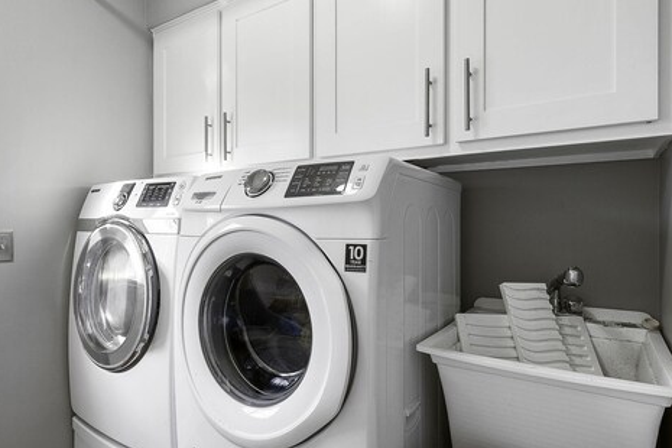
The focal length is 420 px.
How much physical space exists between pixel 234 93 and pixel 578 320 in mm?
1537

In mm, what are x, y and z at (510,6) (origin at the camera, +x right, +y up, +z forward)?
(481, 608, 1238)

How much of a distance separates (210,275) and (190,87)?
3.69 ft

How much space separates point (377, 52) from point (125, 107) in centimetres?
136

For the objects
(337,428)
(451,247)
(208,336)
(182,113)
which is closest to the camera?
(337,428)

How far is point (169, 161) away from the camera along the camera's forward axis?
6.74 feet

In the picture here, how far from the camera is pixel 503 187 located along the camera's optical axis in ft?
5.39

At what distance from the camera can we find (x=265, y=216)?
1.16m

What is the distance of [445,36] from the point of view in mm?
1335

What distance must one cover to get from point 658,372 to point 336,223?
0.85 meters

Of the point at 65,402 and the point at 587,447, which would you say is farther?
the point at 65,402

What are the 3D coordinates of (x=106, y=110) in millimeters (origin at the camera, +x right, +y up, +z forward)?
(-1141, 561, 1971)

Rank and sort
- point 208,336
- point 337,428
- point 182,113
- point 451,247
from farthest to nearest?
1. point 182,113
2. point 451,247
3. point 208,336
4. point 337,428

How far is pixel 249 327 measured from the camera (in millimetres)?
1343

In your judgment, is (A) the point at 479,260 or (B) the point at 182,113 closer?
(A) the point at 479,260

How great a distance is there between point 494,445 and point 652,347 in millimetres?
501

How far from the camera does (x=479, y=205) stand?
5.55 feet

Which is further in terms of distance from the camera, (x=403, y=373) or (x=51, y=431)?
(x=51, y=431)

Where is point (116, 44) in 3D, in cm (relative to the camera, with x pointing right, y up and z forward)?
(-111, 91, 202)

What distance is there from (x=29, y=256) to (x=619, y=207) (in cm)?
226

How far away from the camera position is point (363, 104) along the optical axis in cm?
148

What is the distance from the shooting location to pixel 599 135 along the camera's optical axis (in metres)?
1.15

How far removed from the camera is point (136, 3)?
7.00ft
